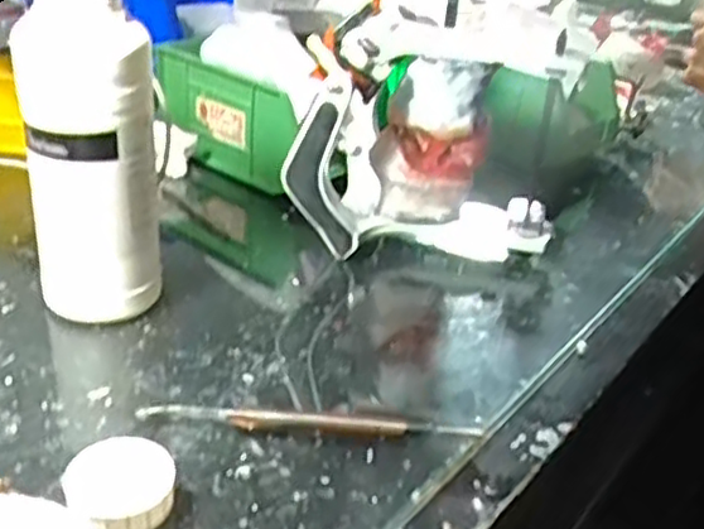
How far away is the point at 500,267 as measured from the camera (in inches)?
24.46

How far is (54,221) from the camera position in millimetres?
472

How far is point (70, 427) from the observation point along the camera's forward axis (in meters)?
0.417

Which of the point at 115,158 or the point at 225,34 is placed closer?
the point at 115,158

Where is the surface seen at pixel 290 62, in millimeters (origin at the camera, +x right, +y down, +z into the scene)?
(-47, -157, 654)

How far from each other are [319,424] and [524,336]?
0.165 m

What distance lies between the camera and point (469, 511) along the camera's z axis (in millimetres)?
389

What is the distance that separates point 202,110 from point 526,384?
369mm

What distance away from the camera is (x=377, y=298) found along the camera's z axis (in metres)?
0.634

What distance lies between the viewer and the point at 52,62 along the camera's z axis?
0.434 meters

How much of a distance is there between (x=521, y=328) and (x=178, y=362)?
21.4cm

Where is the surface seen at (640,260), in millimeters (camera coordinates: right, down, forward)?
(217, -3, 623)

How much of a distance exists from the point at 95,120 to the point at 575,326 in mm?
315

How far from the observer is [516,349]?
507mm

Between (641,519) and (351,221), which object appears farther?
(641,519)

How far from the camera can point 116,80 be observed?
1.403 feet

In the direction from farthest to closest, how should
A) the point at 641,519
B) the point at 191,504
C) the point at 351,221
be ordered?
the point at 641,519, the point at 351,221, the point at 191,504

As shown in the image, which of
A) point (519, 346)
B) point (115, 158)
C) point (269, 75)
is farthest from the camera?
point (269, 75)

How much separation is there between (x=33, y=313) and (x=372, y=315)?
9.71 inches

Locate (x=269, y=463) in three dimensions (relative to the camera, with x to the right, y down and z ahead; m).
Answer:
(-0.040, 0.097, 0.407)

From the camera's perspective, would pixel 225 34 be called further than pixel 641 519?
No

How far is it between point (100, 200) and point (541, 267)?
0.311m

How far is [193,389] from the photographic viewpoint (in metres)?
0.450
